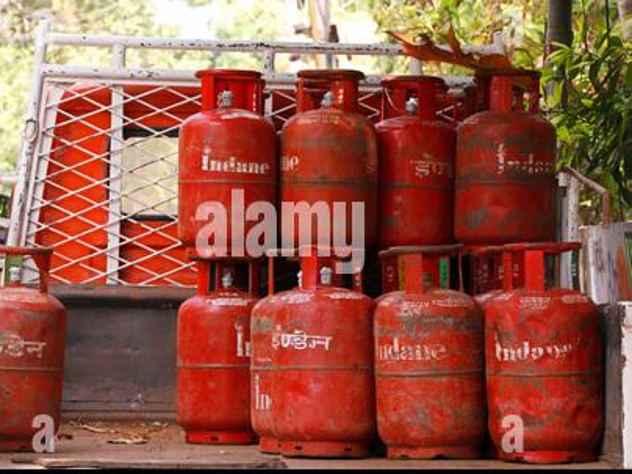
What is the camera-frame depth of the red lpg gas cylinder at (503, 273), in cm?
654.7
